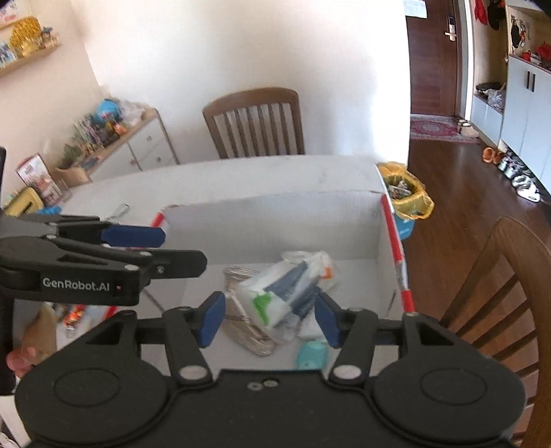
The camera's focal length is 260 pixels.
Depth estimate for the yellow-lined bin at (405, 193), please. (Unit: cm) Return JSON.
=> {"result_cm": 115.5}
How far is the white plastic bag at (277, 298) from me, looking through this camera in cm? Return JSON.
=> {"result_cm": 24.1}
Which is closer to the camera if you compare the white cardboard box at (270, 222) and the point at (459, 104)? Return JSON.
=> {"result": "white cardboard box at (270, 222)"}
what is distance between the yellow-lined bin at (405, 193) and the point at (233, 162)
(Unit: cm) Return JSON.
=> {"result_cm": 90.8}
200cm: is the point at (269, 127) farther than that from the camera? Return JSON.
=> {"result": false}
